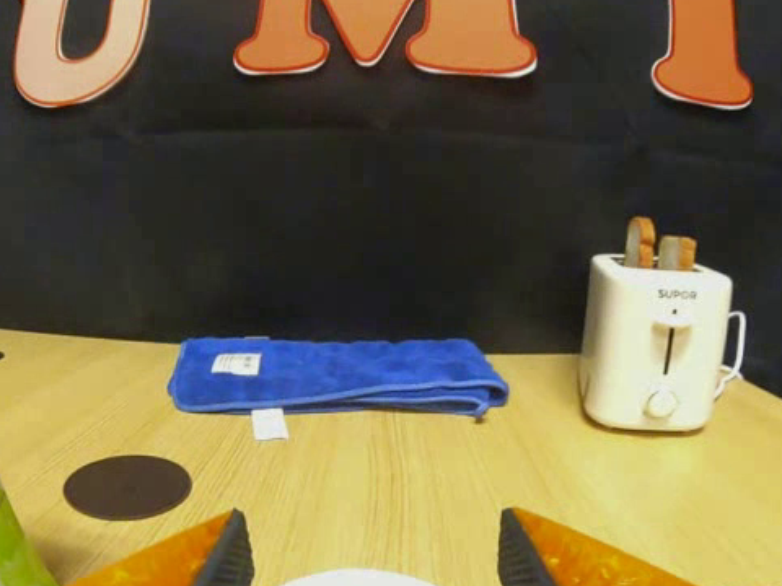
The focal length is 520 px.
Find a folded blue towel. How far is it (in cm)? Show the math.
Location: (334, 371)
Endpoints: (173, 373), (501, 378)
Apparent span = sqrt((501 - 173)^2 + (378 - 373)^2) = 328 px
Real span: about 36.0 cm
Distance = focal length * real span / apparent span = 520 * 36.0 / 328 = 57.1 cm
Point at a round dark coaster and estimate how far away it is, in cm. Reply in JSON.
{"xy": [127, 485], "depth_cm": 33.6}
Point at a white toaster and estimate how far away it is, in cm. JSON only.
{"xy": [655, 339], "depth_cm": 42.6}
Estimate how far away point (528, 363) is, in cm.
67.6
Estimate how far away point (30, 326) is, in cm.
72.8
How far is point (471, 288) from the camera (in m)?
0.694
